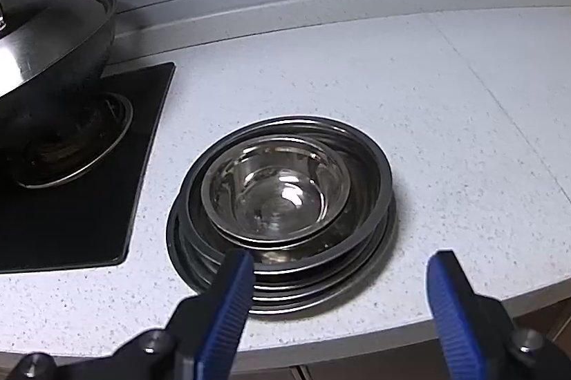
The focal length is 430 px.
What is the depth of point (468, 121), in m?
0.507
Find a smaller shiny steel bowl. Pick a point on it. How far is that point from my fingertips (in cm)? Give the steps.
Where the fingertips would meet: pixel (342, 260), depth ≈ 13.1 cm
Smaller shiny steel bowl: pixel (269, 192), depth ≈ 41.5 cm
Ahead = object depth - fingertip depth = 41.5 - 13.1 = 28.4 cm
Right of the fingertips ≈ -7.2 cm
Down from the fingertips ≈ 0.8 cm
Distance = √(ahead² + right² + down²) = √(28.4² + (-7.2)² + 0.8²) = 29.3 cm
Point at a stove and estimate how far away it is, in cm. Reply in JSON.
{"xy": [57, 204], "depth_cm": 43.3}
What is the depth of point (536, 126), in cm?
49.3
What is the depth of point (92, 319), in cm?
32.0
